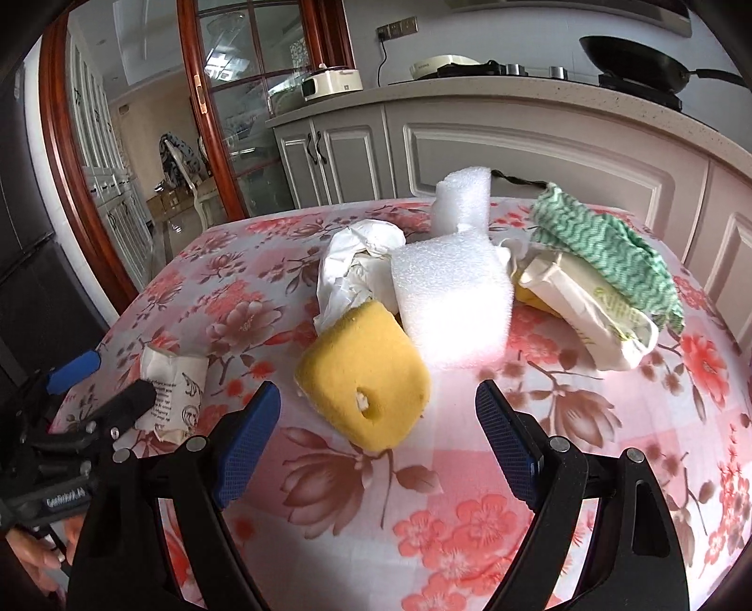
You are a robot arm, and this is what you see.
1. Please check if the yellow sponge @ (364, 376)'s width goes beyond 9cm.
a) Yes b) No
b)
